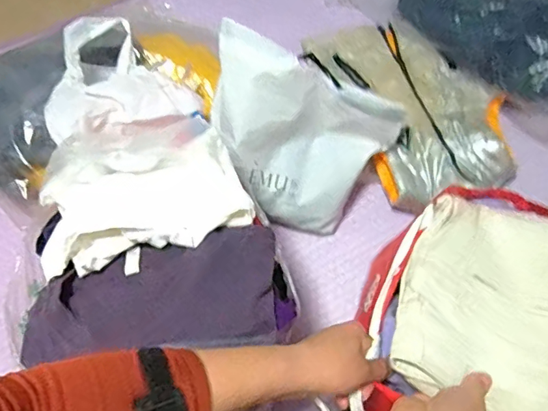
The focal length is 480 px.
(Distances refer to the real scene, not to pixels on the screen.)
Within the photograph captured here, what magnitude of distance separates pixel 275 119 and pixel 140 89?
0.21 metres

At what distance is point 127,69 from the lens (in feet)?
2.57

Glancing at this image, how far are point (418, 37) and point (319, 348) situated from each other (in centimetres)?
75.0

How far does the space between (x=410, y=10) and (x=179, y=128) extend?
597 mm

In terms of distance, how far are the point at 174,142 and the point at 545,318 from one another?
0.46 metres

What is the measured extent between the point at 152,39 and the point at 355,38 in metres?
0.42

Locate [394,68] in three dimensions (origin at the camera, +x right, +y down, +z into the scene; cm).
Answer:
(22.9, -26.1, 92.0)

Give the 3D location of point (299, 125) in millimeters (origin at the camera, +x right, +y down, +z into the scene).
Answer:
(41, -130, 784)

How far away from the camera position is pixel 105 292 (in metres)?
0.52

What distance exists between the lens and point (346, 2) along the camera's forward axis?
1.03 m

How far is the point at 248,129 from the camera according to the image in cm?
75.4

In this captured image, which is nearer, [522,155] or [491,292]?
[491,292]

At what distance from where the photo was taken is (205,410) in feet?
1.18

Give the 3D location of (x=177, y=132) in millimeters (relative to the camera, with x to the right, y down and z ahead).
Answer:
(-127, -95, 635)

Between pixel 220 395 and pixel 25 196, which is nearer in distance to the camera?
pixel 220 395

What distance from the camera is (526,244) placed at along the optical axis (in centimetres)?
50.1

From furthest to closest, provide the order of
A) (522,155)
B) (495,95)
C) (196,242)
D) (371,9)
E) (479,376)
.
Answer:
1. (522,155)
2. (371,9)
3. (495,95)
4. (196,242)
5. (479,376)

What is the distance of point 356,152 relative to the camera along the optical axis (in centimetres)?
79.7

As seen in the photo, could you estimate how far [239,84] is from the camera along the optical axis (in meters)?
0.75

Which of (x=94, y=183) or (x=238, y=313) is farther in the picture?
(x=94, y=183)

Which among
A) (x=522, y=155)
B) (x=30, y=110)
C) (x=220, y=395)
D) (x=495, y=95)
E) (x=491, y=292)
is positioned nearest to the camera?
(x=220, y=395)

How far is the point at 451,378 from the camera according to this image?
0.41 meters

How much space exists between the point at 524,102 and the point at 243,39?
519 mm
